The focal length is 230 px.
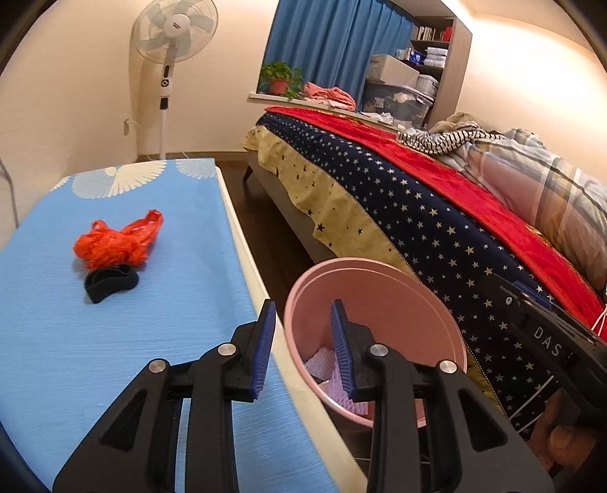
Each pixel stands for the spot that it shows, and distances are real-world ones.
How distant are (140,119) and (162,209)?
1274 millimetres

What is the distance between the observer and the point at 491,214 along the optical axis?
280 millimetres

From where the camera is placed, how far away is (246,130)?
1425 mm

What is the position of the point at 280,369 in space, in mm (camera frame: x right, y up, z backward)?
(-20, -105, -181)

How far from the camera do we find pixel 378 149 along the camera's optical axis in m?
0.437

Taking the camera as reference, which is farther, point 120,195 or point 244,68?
point 244,68

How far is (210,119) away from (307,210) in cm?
114.6

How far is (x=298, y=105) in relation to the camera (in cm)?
144.8

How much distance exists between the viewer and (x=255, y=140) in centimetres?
101.5

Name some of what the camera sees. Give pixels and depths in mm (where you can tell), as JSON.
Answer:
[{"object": "small black band", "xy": [110, 283]}, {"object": "standing fan", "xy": [175, 30]}, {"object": "crumpled orange plastic bag", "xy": [113, 242], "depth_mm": 196}, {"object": "white foam net", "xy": [323, 361]}, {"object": "pink bin", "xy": [379, 267], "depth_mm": 349}, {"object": "blue-covered table", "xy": [76, 360]}]

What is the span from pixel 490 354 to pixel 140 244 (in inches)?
18.49

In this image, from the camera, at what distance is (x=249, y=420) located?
140mm

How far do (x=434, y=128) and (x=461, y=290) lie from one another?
971 millimetres

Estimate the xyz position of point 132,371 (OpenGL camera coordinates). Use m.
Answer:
(-0.146, -0.105, -0.138)

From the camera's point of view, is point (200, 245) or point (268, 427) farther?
point (200, 245)

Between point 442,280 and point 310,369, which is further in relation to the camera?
point 310,369

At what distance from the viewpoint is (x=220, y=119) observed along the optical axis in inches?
50.99

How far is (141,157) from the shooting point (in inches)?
45.73
